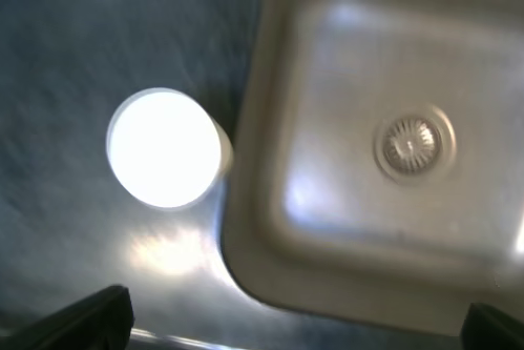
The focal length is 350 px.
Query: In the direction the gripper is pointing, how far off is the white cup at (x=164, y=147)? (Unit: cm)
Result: 13.2 cm
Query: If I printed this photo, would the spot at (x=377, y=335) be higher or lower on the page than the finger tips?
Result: lower
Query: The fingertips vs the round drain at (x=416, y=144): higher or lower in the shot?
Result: lower
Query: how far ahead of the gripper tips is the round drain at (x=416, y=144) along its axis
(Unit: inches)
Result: 8.7 in
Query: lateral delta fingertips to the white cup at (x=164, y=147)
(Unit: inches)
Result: left by 3.4 in
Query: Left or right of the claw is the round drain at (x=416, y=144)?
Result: right
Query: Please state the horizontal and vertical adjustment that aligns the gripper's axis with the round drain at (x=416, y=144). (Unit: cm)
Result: right by 10.3 cm; down by 3.4 cm
